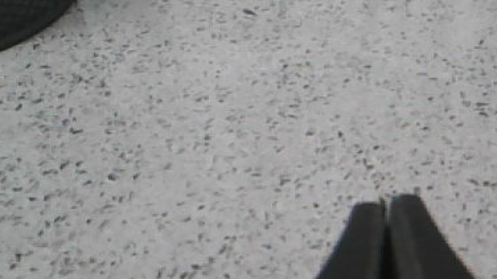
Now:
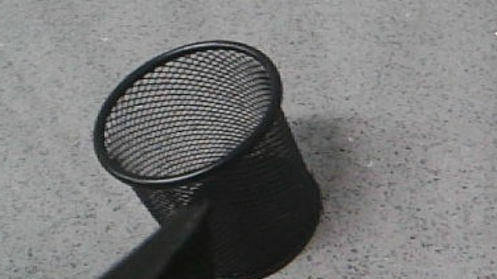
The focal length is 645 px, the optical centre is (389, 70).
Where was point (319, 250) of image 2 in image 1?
[54, 39]
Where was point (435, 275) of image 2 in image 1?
[223, 63]
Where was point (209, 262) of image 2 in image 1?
on the gripper
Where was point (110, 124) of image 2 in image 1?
out of view
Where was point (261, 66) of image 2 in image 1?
out of view
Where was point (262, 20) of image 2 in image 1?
out of view
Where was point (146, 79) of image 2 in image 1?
out of view
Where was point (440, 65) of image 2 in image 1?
out of view
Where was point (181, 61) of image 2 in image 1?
out of view
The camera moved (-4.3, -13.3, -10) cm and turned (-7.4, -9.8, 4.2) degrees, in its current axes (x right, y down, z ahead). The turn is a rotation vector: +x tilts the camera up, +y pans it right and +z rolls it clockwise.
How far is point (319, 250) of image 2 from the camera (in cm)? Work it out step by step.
Same point in image 1: (54, 39)
Lens distortion: small
Corrected for the turn = (54, 39) rotated by (7.4, 9.8, -4.2) degrees = (177, -21)
Disparity in y = -21 − 250 = -271 px
Pixels from centre = -21 − 70 = -91 px
Depth = (focal length × move down − pixels from centre × move ahead) / disparity = (645 × (-13.3) − (-91) × (-10)) / (-271) = (-8578.5 − 910) / (-271) = -9488.5 / (-271) = 35.0 cm
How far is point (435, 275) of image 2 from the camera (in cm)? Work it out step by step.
Same point in image 1: (223, 63)
Lens distortion: small
Corrected for the turn = (223, 63) rotated by (7.4, 9.8, -4.2) degrees = (333, -12)
Disparity in y = -12 − 275 = -287 px
Pixels from centre = -12 − 70 = -82 px
Depth = (focal length × move down − pixels from centre × move ahead) / disparity = (645 × (-13.3) − (-82) × (-10)) / (-287) = (-8578.5 − 820) / (-287) = -9398.5 / (-287) = 32.7 cm
